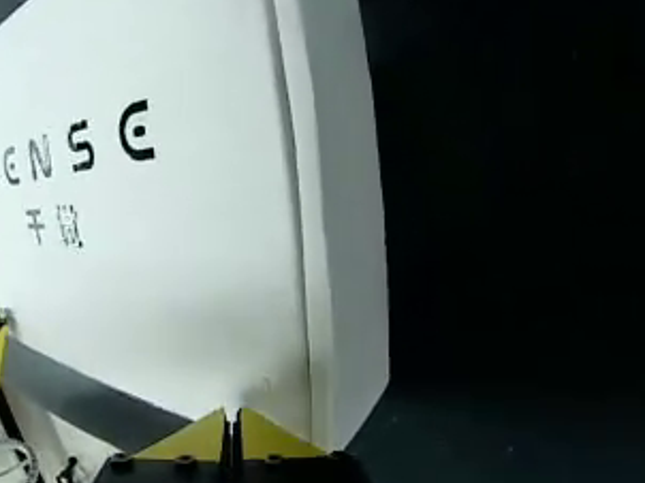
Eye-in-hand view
### Under 20 cm from the camera, point 229,92? Answer yes or no.
Yes

### What's the depth of point 242,276 in this frame (cm)? Leave out the unit.
9.2

### Give an estimate of the distance between point 191,462 and point 229,92. [cm] Leave out the unit.
7.1

### How far off is point 135,221 from whoever took this picture (cm)? Leave out the unit.
10.2

### farther from camera: point 191,462 or point 223,328?
point 223,328

### Am I right that point 139,216 is closer to the camera than point 426,404, or not? Answer yes or no.
Yes

